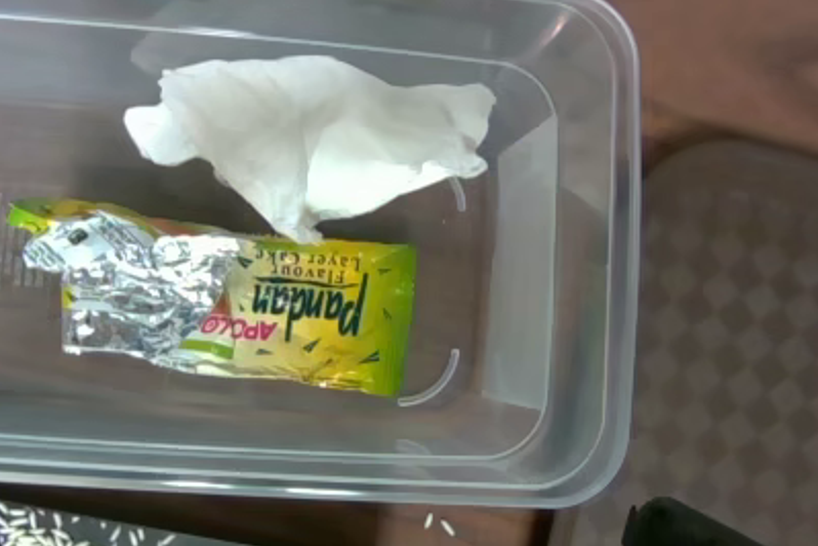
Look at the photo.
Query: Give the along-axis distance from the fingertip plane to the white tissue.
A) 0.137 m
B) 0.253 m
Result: A
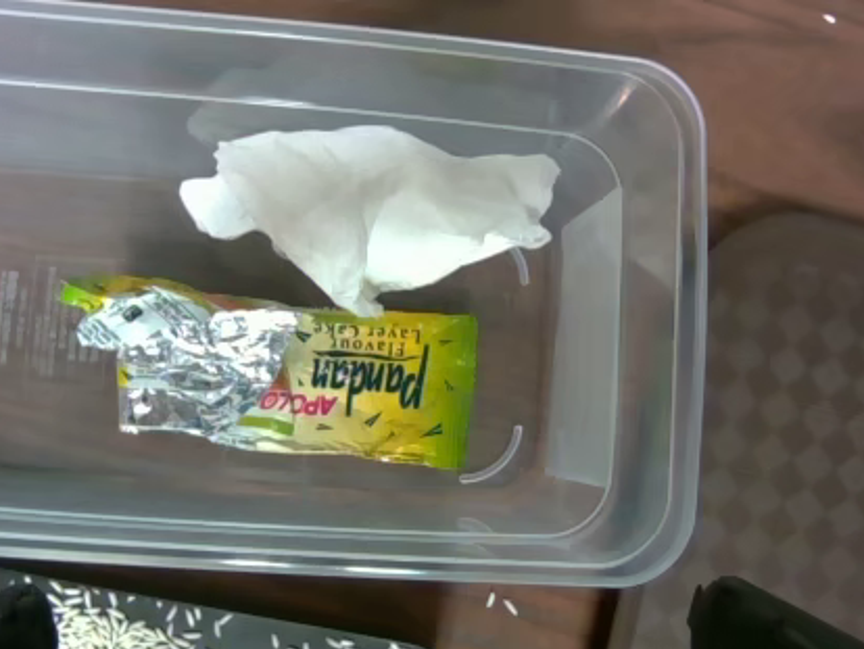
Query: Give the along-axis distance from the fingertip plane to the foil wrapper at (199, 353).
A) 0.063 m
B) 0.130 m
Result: B
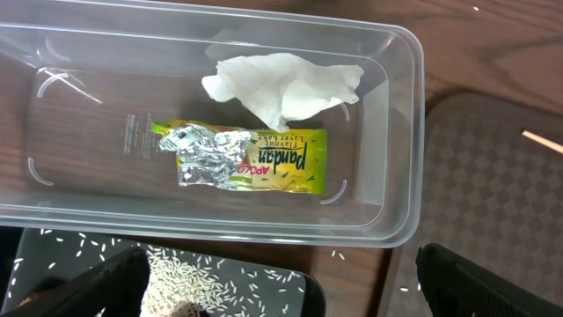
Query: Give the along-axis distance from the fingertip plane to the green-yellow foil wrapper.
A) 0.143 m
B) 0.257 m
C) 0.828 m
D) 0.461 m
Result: A
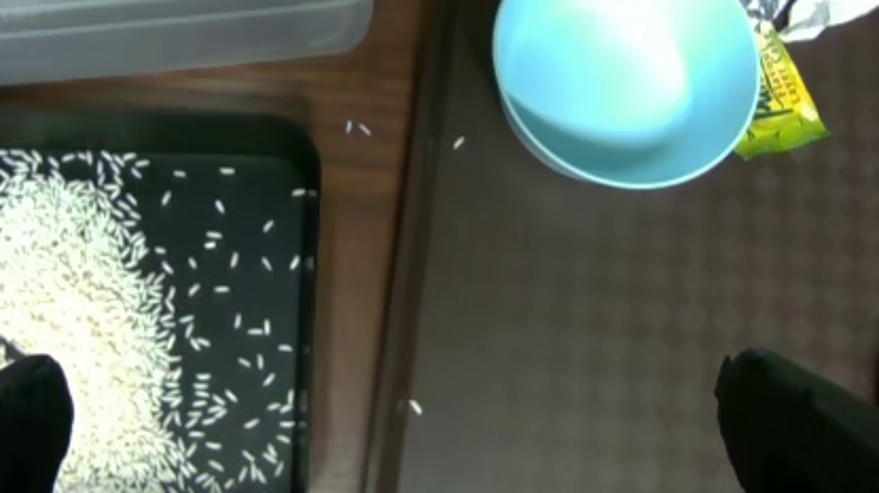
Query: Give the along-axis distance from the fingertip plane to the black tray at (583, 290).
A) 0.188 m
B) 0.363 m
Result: A
